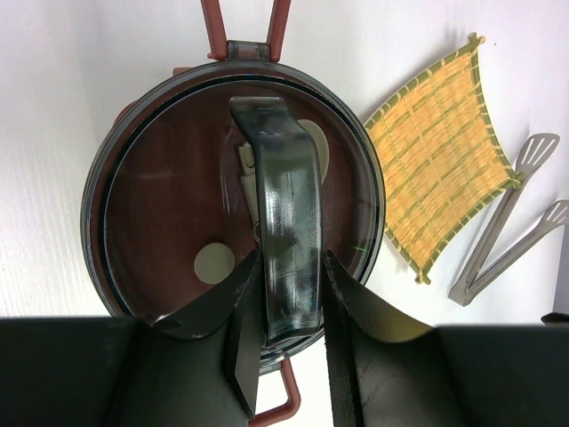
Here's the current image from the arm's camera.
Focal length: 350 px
what is distance of the spot at 439,82 to the camera
Options: 40.4 centimeters | 61.6 centimeters
40.4 centimeters
Is the spot at 247,46 more in the foreground than the spot at 384,214?
Options: No | Yes
Yes
How far into the scene is the spot at 149,69, counting from the camera?
Options: 28.4 centimeters | 46.7 centimeters
28.4 centimeters
Work out how far the spot at 267,356 is from the camera's viewpoint.
Options: 16.6 centimeters | 23.5 centimeters | 11.7 centimeters
16.6 centimeters
